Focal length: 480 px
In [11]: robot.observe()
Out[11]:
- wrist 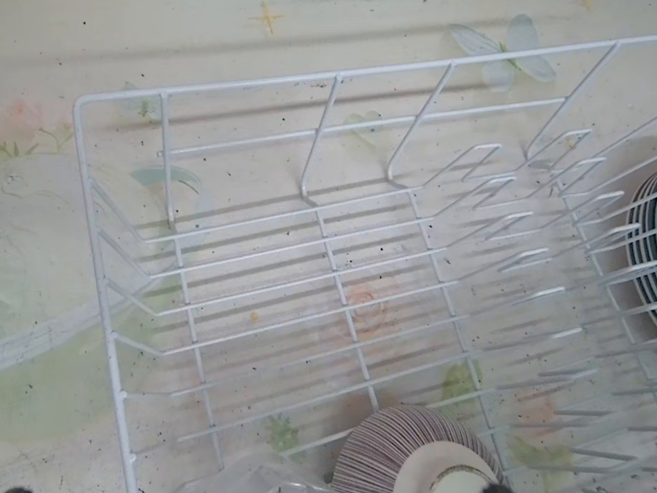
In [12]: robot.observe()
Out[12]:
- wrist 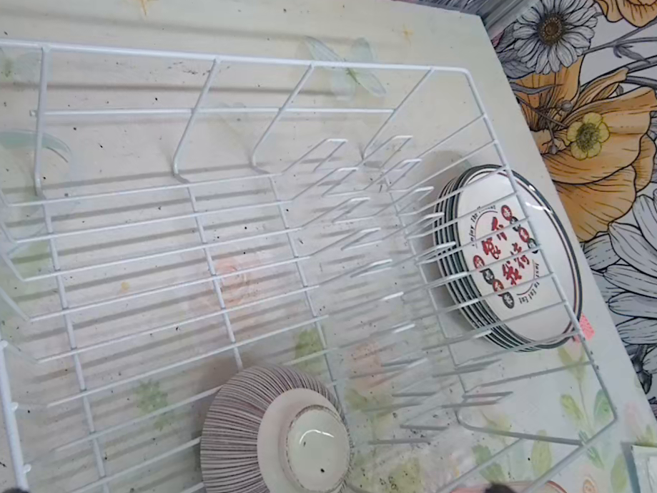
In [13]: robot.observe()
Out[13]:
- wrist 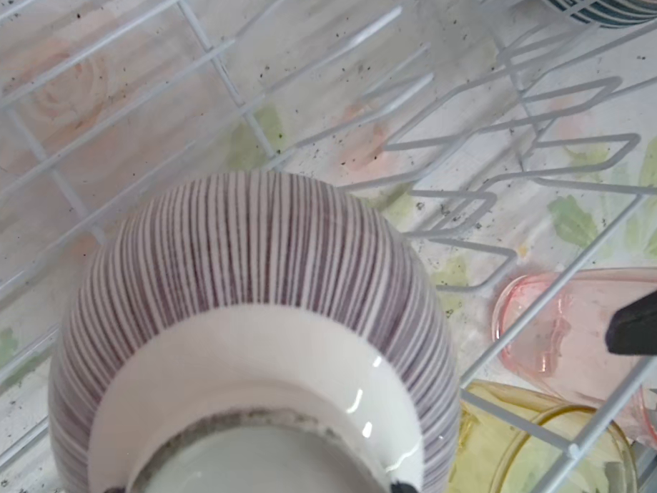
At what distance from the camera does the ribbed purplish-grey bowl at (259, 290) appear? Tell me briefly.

0.095 meters or so.

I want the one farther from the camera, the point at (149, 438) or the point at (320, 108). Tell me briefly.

The point at (320, 108) is farther.

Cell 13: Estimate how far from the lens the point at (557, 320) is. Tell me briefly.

Looks like 0.342 meters.

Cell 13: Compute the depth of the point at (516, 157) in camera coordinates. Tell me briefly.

0.319 meters.

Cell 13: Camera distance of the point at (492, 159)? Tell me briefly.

Depth: 0.310 meters.

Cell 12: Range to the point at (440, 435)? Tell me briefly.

About 0.482 meters.

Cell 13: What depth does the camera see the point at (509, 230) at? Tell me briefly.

That's 0.319 meters.

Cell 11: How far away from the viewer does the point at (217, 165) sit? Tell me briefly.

It's roughly 0.385 meters from the lens.

